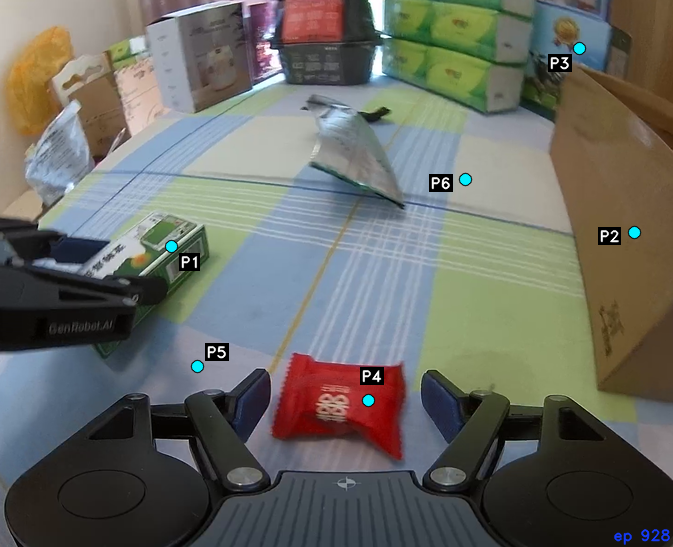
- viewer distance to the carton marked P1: 213 millimetres
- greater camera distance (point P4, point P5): point P5
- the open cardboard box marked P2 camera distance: 144 millimetres
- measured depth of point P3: 339 millimetres
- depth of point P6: 320 millimetres
